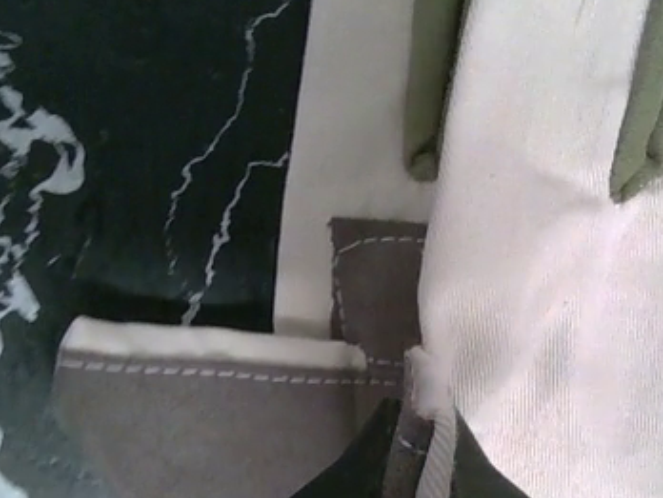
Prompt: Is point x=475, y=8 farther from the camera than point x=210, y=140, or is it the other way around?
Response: Point x=210, y=140.

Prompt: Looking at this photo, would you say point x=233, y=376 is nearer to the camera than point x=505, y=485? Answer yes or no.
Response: No.

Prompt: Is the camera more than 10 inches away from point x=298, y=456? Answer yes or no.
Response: No.

